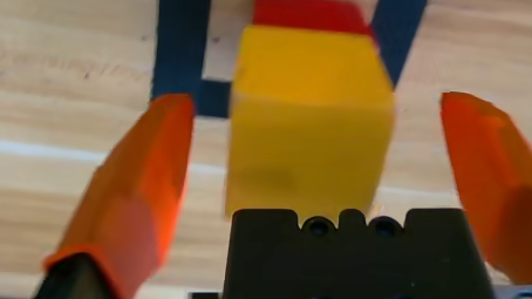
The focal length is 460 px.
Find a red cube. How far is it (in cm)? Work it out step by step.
Position in the image: (308, 11)
Edge pixels: (253, 6), (364, 16)
Size in pixels = sqrt((364 - 253)**2 + (16 - 6)**2) = 111 px
Real size ~ 4.1 cm
Depth = focal length * real size / size in pixels = 460 * 4.1 / 111 = 17.0 cm
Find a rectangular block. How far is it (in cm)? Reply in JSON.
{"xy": [312, 103], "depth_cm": 10.5}
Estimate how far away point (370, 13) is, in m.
0.180
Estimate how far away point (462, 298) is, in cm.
6.7
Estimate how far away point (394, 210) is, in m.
0.236
